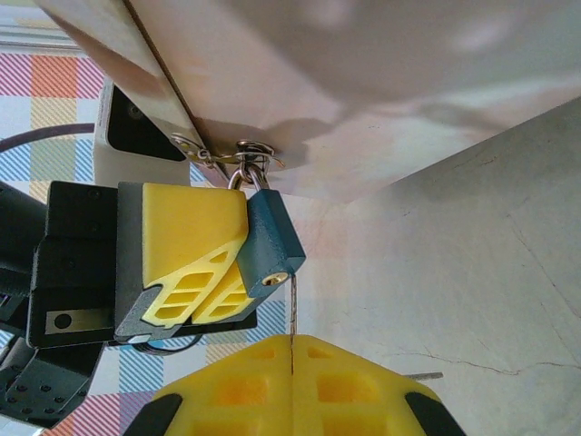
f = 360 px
the padlock seen at x=268, y=240 distance to camera:
9.8 centimetres
3D dist the padlock seen at x=268, y=240 to the pale worktop seen at x=472, y=273:
10.7 centimetres
the pale worktop seen at x=472, y=273 depth:
15.8 centimetres
